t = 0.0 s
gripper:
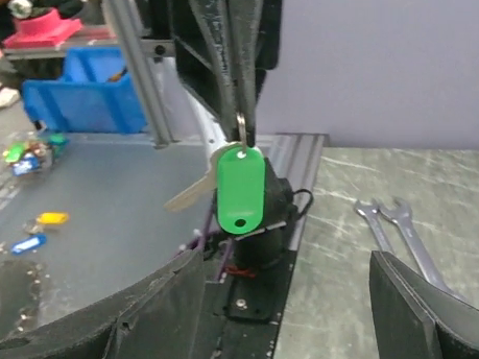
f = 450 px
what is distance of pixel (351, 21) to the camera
26.0 in

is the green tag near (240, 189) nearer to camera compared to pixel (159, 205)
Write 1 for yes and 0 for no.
1

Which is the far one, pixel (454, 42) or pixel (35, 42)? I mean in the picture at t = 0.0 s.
pixel (35, 42)

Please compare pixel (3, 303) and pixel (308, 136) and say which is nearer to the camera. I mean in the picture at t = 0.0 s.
pixel (3, 303)

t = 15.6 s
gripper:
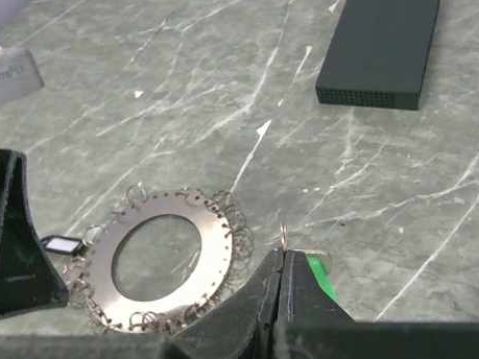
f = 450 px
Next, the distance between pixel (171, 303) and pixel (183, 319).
0.7 in

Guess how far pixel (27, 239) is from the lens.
12.1 in

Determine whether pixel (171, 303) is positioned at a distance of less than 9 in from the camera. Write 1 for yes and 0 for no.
0

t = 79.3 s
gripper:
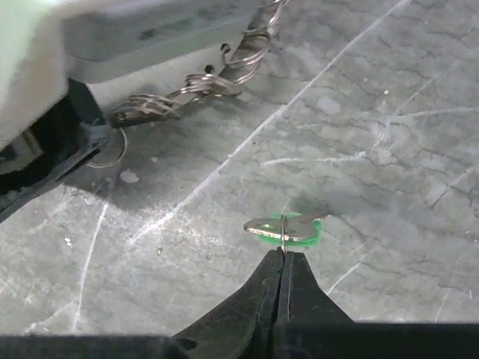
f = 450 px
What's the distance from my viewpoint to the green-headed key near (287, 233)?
8.0 in

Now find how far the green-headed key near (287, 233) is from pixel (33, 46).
5.9 in

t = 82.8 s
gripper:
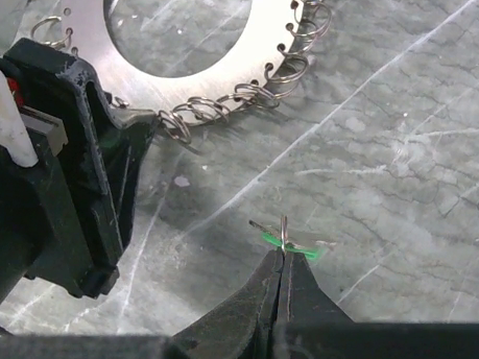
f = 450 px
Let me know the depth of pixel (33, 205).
5.3 in

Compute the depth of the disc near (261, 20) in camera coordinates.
9.6 in

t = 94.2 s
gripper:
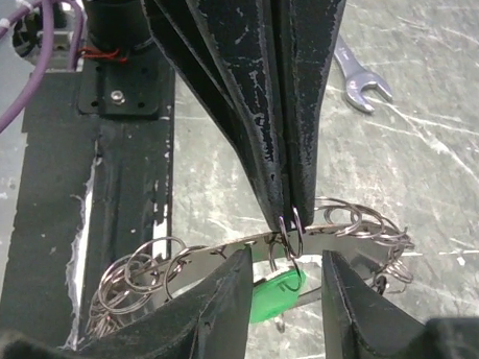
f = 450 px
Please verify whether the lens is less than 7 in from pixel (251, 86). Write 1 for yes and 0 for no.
1

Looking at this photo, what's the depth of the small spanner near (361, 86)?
18.3 in

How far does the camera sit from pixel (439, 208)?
16.0 in

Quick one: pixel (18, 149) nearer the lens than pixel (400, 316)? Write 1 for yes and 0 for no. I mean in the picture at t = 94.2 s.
0

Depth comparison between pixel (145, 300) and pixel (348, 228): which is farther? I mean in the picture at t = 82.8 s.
pixel (145, 300)

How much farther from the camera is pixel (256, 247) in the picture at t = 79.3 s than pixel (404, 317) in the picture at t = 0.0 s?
4.8 in

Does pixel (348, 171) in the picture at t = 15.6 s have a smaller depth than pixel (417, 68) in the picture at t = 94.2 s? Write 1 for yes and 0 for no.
1

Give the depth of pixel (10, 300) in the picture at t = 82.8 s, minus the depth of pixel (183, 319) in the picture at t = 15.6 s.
-3.3 in

